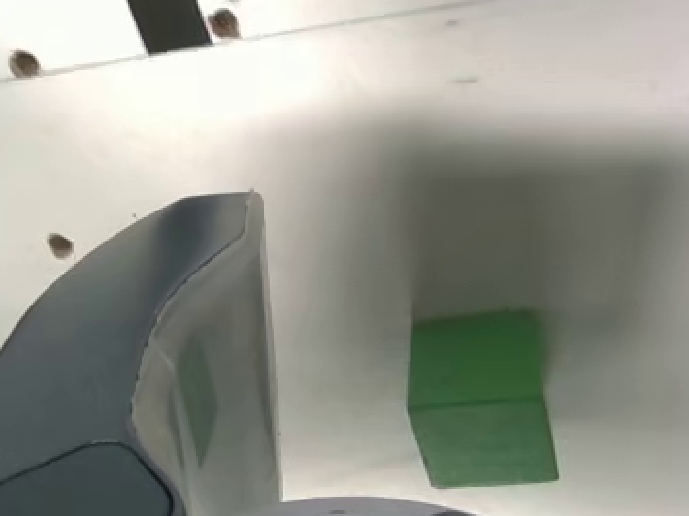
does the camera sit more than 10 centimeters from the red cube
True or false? no red cube visible
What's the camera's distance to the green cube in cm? 22.8 centimeters
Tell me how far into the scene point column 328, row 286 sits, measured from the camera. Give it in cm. 25.7 centimeters
